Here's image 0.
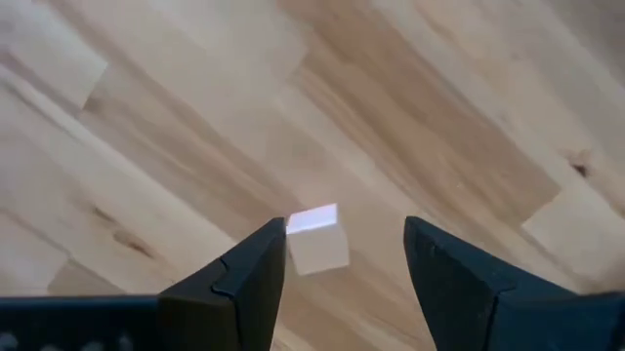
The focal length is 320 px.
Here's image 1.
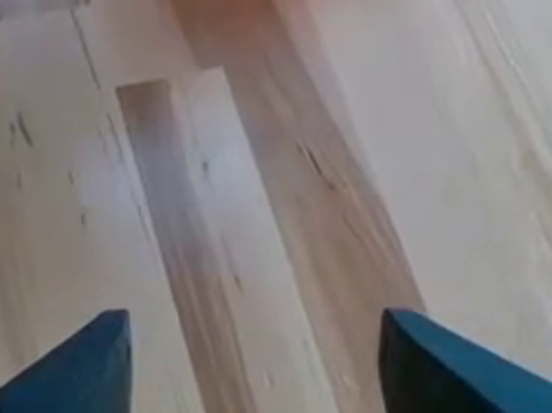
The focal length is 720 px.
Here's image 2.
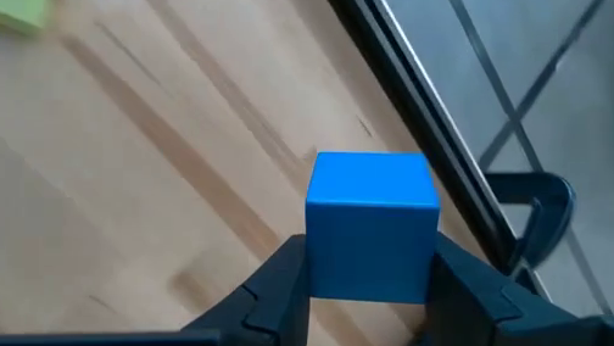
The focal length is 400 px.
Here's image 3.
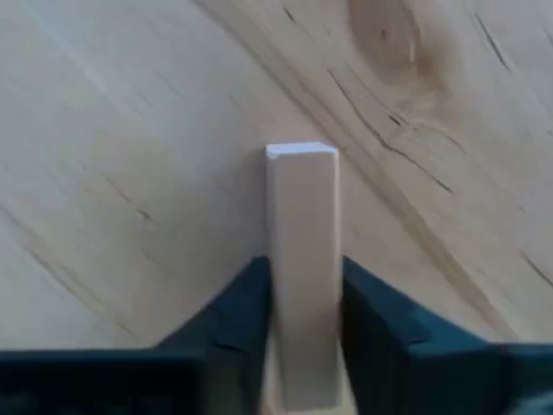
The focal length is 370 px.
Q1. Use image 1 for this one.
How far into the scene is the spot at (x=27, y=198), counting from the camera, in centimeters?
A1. The depth is 25.0 centimeters.

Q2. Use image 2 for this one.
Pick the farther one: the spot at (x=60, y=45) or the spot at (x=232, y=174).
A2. I'd go with the spot at (x=232, y=174).

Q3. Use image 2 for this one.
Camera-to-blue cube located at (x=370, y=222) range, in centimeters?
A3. Roughly 8.9 centimeters from the viewpoint.

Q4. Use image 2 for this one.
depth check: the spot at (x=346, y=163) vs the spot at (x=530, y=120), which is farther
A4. That's the spot at (x=530, y=120).

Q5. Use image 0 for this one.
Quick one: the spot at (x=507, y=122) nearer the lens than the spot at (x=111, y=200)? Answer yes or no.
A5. Yes

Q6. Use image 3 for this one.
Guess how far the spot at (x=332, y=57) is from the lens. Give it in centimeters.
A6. Estimated at 9.6 centimeters.

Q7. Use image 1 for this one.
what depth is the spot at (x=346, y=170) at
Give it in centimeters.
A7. Roughly 28.2 centimeters from the viewpoint.

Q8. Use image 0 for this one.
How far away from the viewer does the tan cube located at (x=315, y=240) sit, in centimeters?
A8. About 17.9 centimeters from the camera.

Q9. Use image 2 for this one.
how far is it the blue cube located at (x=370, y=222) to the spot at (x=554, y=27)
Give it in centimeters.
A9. Just about 264.0 centimeters.

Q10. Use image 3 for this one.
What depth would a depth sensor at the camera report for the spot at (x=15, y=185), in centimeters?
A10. Close to 9.9 centimeters.

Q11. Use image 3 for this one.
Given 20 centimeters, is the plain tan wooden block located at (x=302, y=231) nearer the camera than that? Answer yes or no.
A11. Yes

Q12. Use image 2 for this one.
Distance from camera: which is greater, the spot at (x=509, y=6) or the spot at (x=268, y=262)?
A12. I think the spot at (x=509, y=6).

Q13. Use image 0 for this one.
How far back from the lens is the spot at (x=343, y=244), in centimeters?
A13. The depth is 17.9 centimeters.

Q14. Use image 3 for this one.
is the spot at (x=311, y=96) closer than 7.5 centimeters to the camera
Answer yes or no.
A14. No

